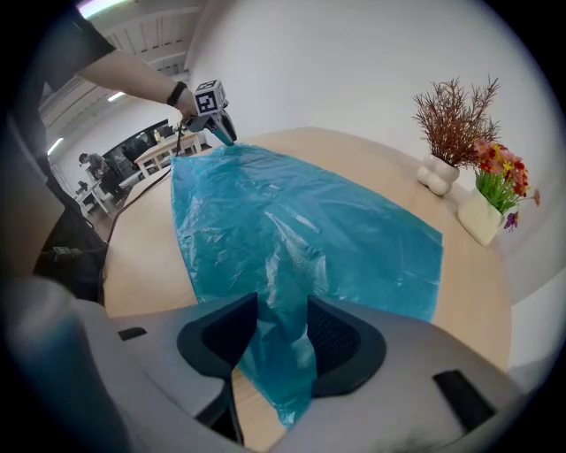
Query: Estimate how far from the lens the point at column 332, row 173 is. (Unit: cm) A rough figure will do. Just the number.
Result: 27
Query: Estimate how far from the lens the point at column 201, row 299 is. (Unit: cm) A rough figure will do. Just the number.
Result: 11
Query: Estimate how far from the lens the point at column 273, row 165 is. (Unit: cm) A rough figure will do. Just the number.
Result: 30
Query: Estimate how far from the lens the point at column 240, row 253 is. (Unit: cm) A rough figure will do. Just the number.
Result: 14
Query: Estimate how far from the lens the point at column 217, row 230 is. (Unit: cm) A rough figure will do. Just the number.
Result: 14
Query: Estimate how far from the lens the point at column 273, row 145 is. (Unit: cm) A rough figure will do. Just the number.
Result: 44
